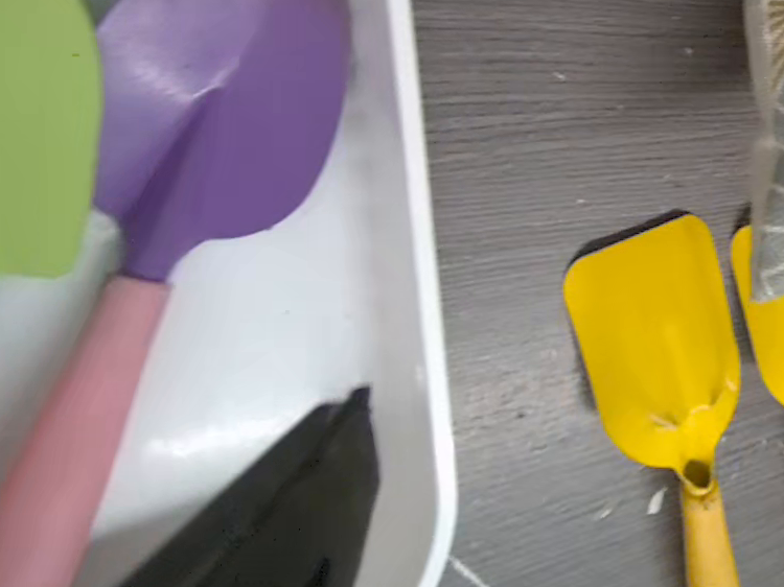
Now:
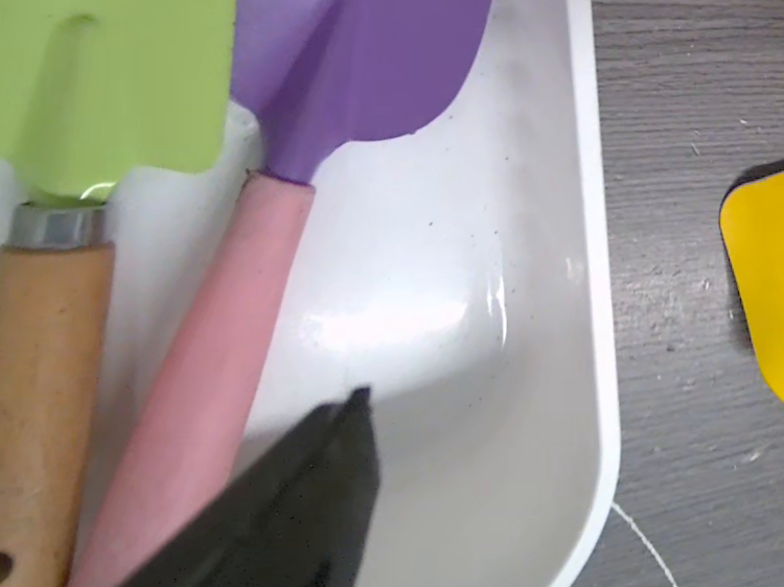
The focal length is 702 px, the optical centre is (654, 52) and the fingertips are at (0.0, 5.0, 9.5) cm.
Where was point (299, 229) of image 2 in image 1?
[155, 324]
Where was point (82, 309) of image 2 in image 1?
out of view
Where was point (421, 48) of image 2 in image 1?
[276, 152]
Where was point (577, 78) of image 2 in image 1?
[410, 171]
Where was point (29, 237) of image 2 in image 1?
out of view
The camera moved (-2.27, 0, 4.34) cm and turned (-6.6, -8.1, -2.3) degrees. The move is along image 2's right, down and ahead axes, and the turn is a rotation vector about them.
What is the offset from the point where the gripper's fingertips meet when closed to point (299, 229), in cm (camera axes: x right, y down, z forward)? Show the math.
In image 1: (155, 324)
Lens distortion: small, but non-square pixels can throw off triangulation
Depth by eye ≈ 18.6 cm
Right of the camera ≈ -9.4 cm
Down from the camera ≈ 4.4 cm
From the fingertips = (right, down, depth) - fingertips = (-9.4, 4.4, 18.6) - (0.0, 5.0, 9.5) = (-9.4, -0.6, 9.1) cm
If I closed now, would that point be between the fingertips? no
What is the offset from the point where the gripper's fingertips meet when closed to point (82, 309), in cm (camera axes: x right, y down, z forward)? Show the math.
In image 1: out of view, so can't triangulate
Depth by eye ≈ 16.4 cm
Right of the camera ≈ -13.4 cm
Down from the camera ≈ 5.7 cm
From the fingertips = (right, down, depth) - fingertips = (-13.4, 5.7, 16.4) - (0.0, 5.0, 9.5) = (-13.4, 0.7, 6.9) cm
If I closed now, would that point be between the fingertips? no
